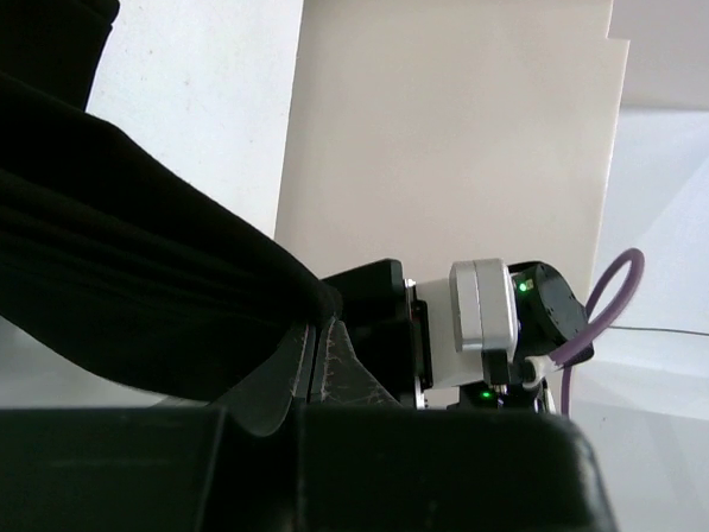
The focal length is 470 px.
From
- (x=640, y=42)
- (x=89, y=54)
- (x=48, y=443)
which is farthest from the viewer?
(x=640, y=42)

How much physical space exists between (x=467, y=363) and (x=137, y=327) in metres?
0.170

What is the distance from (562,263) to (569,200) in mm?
113

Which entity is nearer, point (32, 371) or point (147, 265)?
point (147, 265)

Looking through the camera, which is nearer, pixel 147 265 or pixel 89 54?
pixel 147 265

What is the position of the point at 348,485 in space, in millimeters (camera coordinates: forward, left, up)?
(31, 0, -15)

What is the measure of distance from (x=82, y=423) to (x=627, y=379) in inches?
54.90

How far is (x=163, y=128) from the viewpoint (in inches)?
14.86

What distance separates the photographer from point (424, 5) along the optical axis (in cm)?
87.5

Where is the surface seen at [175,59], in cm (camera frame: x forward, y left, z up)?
(38.5, 14.9, 17.2)

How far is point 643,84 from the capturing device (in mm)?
1273

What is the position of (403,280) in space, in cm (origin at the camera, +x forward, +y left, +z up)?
(26.6, -2.7, -0.9)

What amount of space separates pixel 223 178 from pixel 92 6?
10.87 inches

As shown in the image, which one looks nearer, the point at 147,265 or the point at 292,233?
the point at 147,265

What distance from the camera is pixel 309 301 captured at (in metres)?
0.162

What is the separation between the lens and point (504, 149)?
859 mm

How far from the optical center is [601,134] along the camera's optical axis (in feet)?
2.766

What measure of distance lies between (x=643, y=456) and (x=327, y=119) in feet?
2.939

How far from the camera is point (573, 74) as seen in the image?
0.849 metres

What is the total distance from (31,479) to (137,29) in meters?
0.370

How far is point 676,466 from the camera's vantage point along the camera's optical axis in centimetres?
90.8

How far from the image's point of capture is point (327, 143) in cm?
88.8

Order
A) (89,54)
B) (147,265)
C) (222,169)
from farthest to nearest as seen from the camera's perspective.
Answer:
(222,169) → (89,54) → (147,265)
